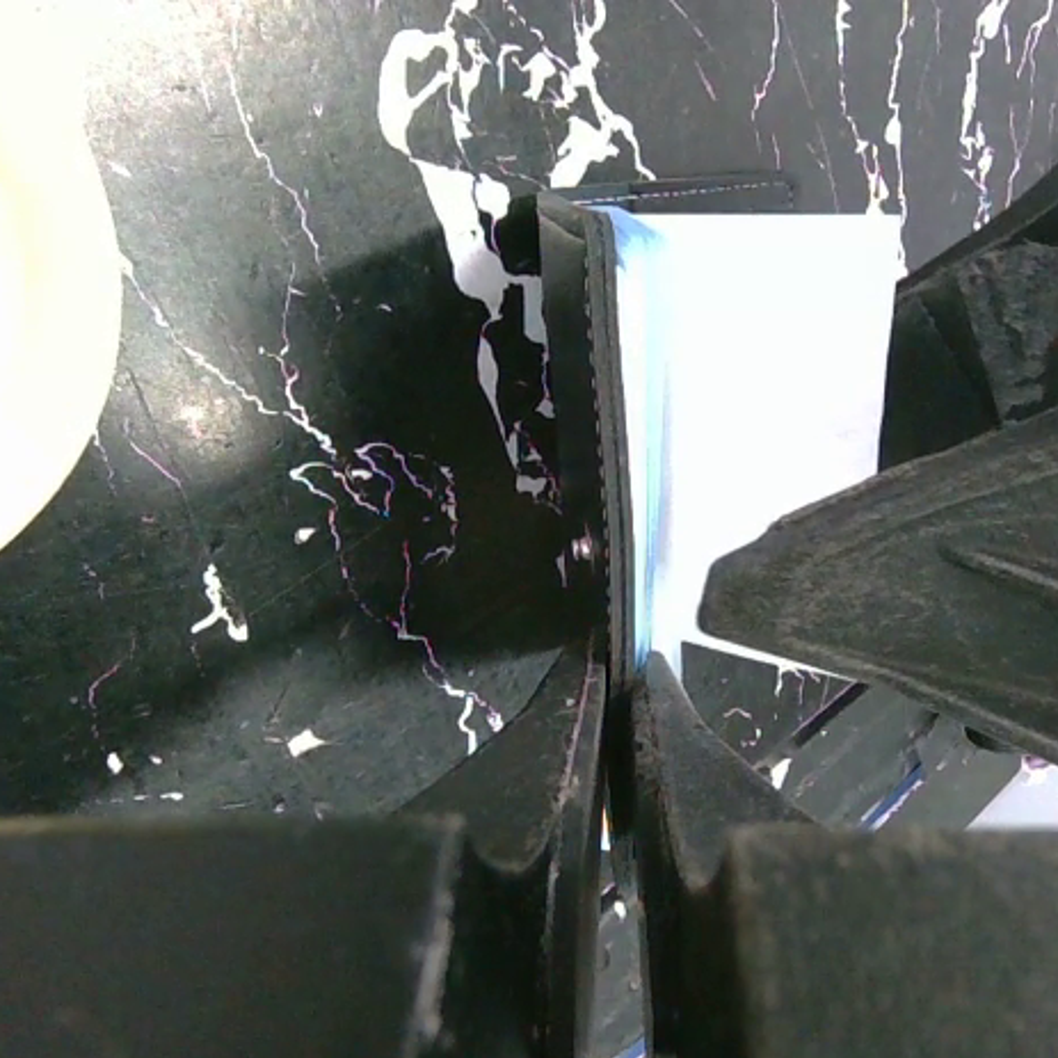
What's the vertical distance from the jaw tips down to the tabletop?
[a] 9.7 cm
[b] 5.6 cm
[b] 5.6 cm
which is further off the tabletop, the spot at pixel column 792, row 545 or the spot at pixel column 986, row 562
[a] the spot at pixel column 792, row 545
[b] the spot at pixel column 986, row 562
[b] the spot at pixel column 986, row 562
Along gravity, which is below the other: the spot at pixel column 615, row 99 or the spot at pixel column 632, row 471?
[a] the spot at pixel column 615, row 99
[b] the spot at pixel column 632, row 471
[a] the spot at pixel column 615, row 99
